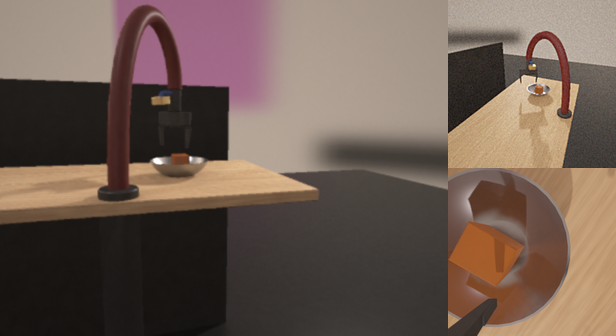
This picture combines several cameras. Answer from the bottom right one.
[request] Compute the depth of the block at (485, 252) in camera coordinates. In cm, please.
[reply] About 15.3cm.
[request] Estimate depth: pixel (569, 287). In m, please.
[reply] Pixel (569, 287) sits about 0.214m away.
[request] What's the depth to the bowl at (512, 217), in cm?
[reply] The bowl at (512, 217) sits about 20.5cm away.
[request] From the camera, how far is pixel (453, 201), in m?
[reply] I'd say 0.185m.
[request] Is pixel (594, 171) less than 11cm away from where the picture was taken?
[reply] no
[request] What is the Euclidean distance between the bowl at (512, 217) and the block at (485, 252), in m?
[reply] Around 0.073m, point to point.
